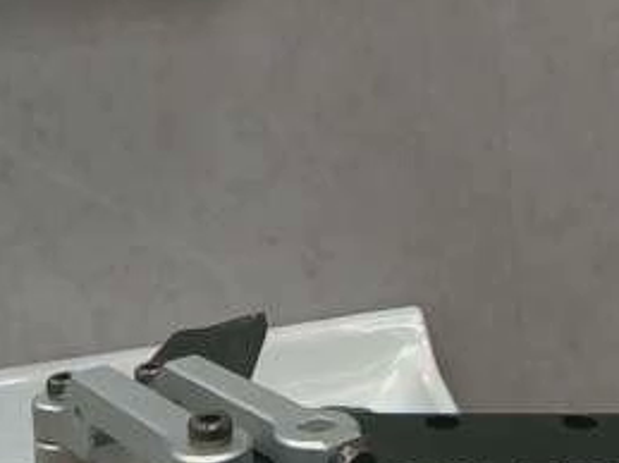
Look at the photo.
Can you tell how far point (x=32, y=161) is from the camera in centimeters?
68.1 centimeters or so.

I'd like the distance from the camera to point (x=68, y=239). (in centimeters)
Approximately 69.6 centimeters.

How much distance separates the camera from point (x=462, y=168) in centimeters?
The depth is 70.9 centimeters.

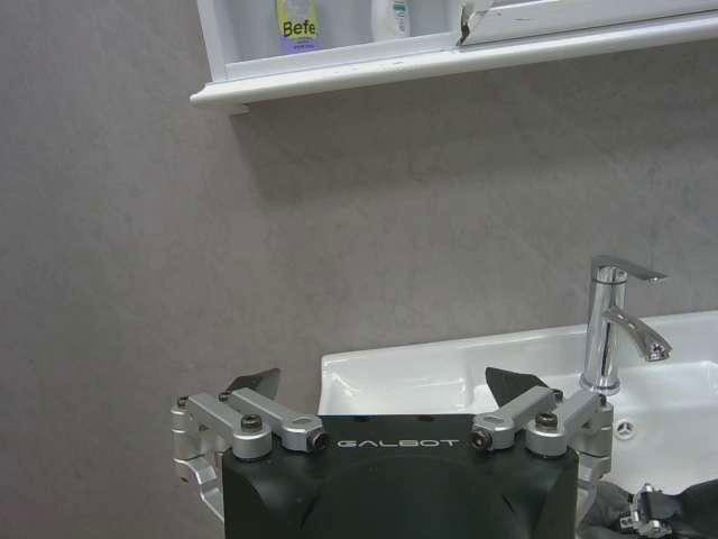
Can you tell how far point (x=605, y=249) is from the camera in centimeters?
63.5 centimeters or so.

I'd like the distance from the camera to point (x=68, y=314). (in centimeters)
Approximately 67.8 centimeters.

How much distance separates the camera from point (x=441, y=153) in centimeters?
The depth is 60.1 centimeters.

